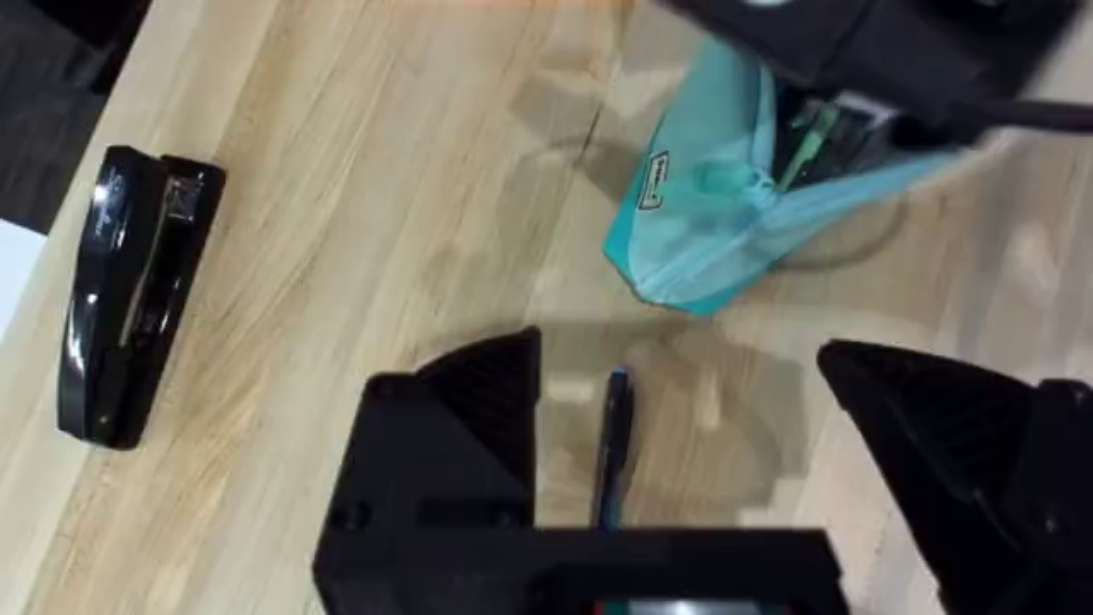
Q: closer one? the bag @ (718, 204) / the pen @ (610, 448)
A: The bag.
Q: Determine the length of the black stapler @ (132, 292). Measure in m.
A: Around 0.17 m.
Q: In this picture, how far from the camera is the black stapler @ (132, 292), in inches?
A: Around 14 in.
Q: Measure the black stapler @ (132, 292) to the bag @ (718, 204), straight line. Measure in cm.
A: Around 33 cm.
